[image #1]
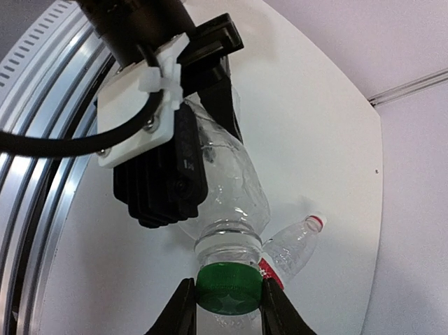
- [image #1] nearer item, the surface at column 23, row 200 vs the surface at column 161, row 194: The surface at column 161, row 194
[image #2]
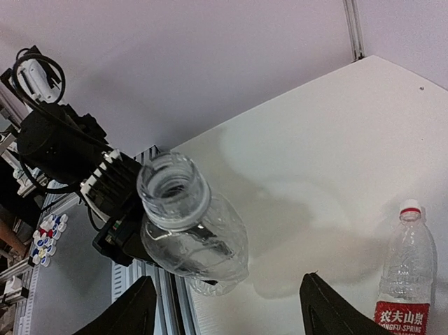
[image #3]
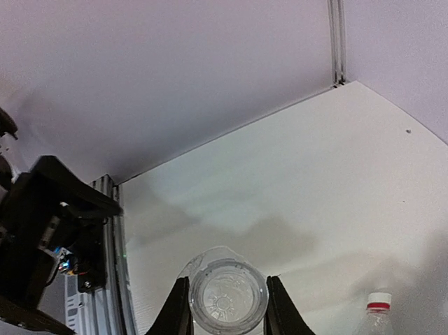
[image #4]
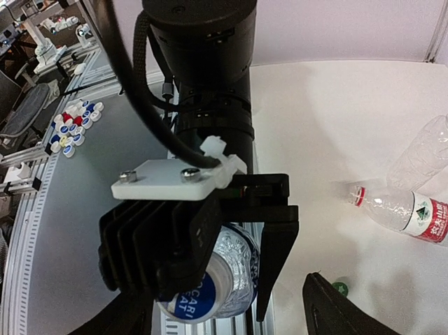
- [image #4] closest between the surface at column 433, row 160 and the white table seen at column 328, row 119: The surface at column 433, row 160
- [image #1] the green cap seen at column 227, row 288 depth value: 8.5cm
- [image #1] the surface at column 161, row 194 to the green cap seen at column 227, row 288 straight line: 4.5cm
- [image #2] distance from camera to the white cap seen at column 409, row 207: 24.7cm
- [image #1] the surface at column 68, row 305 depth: 19.0cm
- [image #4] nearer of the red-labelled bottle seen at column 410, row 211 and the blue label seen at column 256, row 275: The blue label
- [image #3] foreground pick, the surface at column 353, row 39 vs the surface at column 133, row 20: The surface at column 133, row 20
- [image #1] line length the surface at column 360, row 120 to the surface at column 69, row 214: 69.8cm
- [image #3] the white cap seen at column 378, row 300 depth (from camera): 21.6cm
